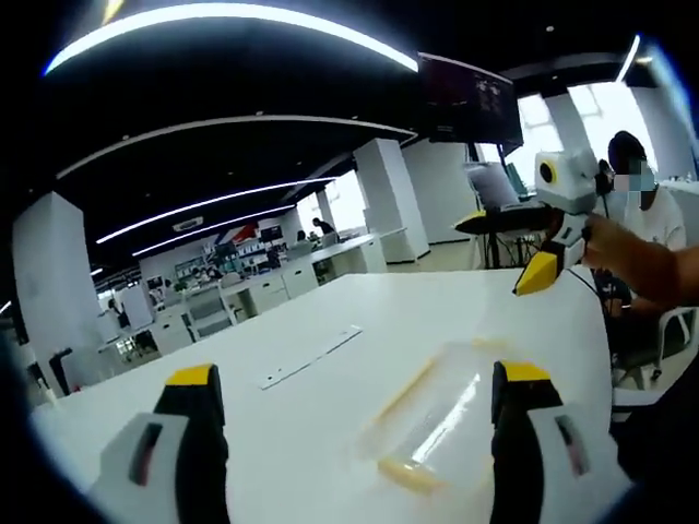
Between pixel <180, 253> and pixel <452, 262>, which is at greater depth? Answer in a sentence.
Between pixel <180, 253> and pixel <452, 262>, the one lying at greater depth is pixel <180, 253>.
Please tell me the depth of pixel <293, 340> as seen from the camera. No need to be exact. Answer in a sentence.
Measured from the camera, pixel <293, 340> is 0.6 metres away.
When you look at this picture and think about how far things are from the camera, which would you say is nearer, pixel <440, 175> or pixel <210, 247>? Answer in a sentence.
When pixel <440, 175> and pixel <210, 247> are compared by distance to the camera, the closer is pixel <440, 175>.
Find the distance between pixel <364, 242> and pixel <210, 247>. No need to be exact. Answer in a sentence.
The real-world distance between pixel <364, 242> and pixel <210, 247> is approximately 4.7 metres.
Depth comparison between pixel <442, 239> and pixel <364, 242>: which is farther? Answer in a sentence.
Seen from the camera, of pixel <442, 239> and pixel <364, 242> the further one is pixel <442, 239>.
what's the real distance pixel <180, 253> to pixel <442, 239>
No need to be exact. Answer in a sentence.
The direct distance between pixel <180, 253> and pixel <442, 239> works out to 6.7 metres.
Measure the straight-line distance from pixel <452, 262> to pixel <440, 175>. No need to be exact. Answer in a sentence.
The Euclidean distance from pixel <452, 262> to pixel <440, 175> measures 2.2 metres.
